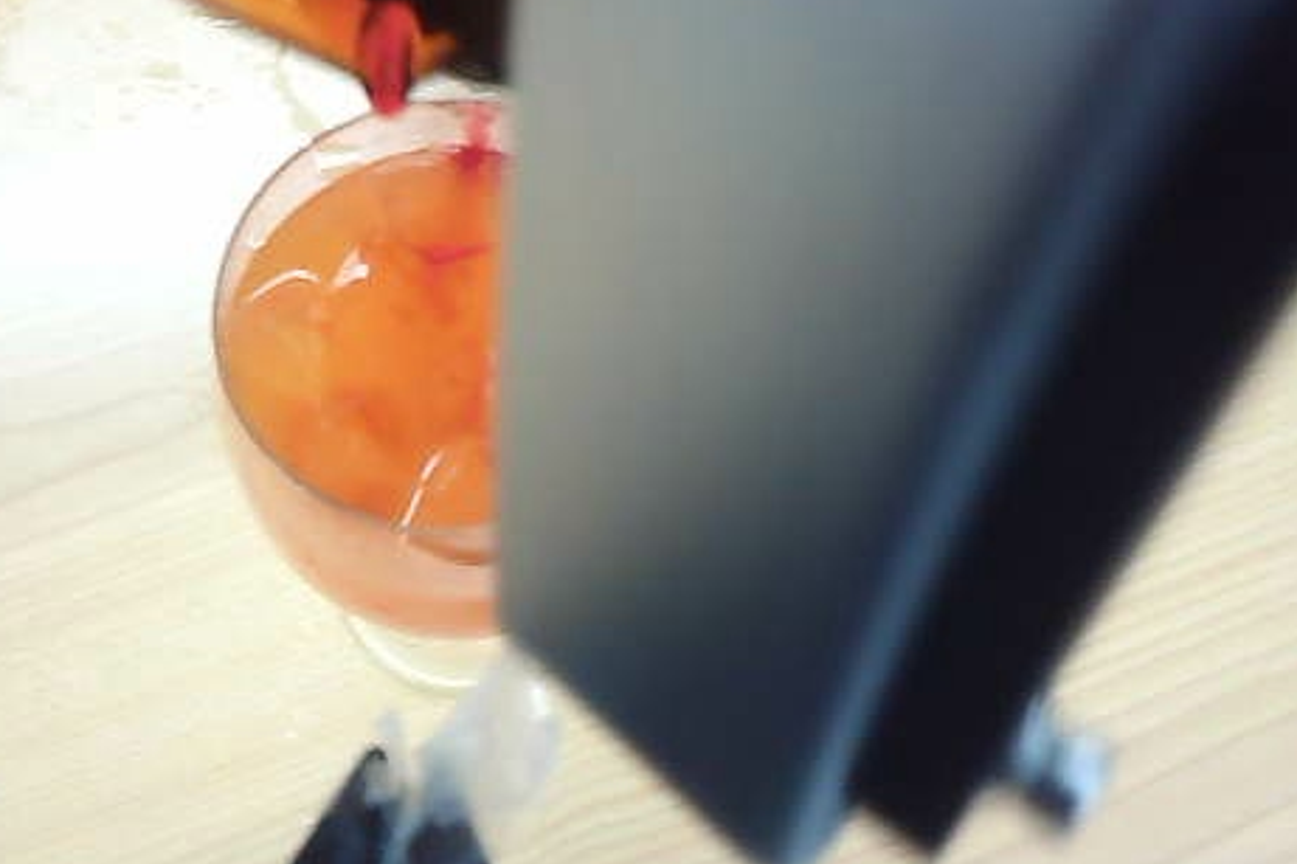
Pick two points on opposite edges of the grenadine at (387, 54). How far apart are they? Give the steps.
True size ≈ 1.1 cm
Edge pixels: (381, 110), (394, 1)
Size in the image = √((394 - 381)² + (110 - 1)²) = 110 px
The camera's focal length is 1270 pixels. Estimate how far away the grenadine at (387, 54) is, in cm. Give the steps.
Depth = focal length · true size / size in the image = 1270 · 1.1 / 110 = 12.7 cm
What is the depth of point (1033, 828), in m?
0.33
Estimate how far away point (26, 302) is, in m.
0.38
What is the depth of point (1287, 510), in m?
0.37
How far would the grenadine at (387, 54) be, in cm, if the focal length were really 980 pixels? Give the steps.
Depth = focal length · true size / size in the image = 980 · 1.1 / 110 = 9.8 cm
